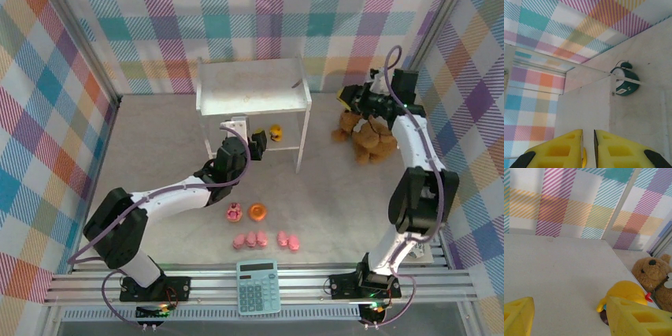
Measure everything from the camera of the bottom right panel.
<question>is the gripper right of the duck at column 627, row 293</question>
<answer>nope</answer>
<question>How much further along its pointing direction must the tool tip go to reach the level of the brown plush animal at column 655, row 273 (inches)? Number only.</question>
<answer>10.2</answer>
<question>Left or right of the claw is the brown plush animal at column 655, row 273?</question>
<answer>right</answer>
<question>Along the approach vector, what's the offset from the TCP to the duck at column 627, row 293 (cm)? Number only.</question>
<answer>3.0</answer>
